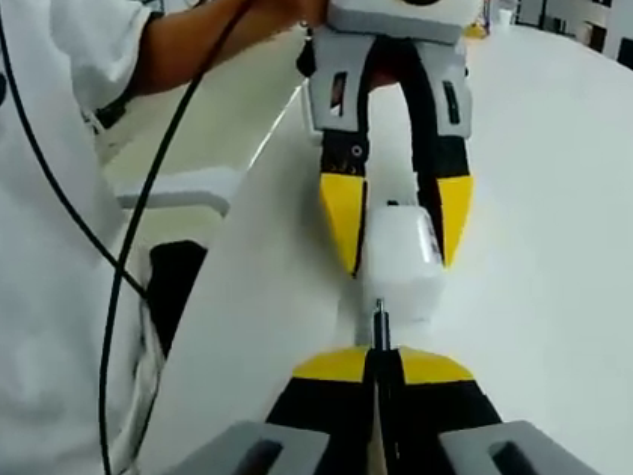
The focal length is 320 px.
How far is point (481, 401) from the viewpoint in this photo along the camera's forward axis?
0.07 metres

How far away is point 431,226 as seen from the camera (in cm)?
14.8

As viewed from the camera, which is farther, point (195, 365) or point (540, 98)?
point (540, 98)

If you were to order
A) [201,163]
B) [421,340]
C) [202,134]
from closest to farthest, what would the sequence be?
1. [421,340]
2. [201,163]
3. [202,134]

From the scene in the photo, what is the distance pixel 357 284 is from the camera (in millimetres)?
169

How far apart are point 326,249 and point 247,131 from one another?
2100mm

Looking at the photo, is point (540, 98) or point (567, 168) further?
point (540, 98)

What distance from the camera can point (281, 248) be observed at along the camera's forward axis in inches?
7.67

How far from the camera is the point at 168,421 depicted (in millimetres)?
122

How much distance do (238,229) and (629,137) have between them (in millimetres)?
491

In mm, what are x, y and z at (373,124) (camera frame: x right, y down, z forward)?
(55, -115, 306)

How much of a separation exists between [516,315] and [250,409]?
137mm

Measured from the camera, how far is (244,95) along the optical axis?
2685mm

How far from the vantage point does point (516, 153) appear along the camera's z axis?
0.808 ft

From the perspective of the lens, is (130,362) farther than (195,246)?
No

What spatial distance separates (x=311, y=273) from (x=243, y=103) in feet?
8.86

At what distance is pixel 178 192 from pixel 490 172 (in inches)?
14.39

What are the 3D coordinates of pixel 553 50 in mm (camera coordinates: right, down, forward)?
(764, -627, 703)

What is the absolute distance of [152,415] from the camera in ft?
0.41

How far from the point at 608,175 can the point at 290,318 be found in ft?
1.02

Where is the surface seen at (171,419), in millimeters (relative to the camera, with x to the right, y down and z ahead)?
(-74, 86, 123)

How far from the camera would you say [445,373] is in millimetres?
86

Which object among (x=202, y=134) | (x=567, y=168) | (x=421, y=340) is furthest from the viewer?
(x=202, y=134)
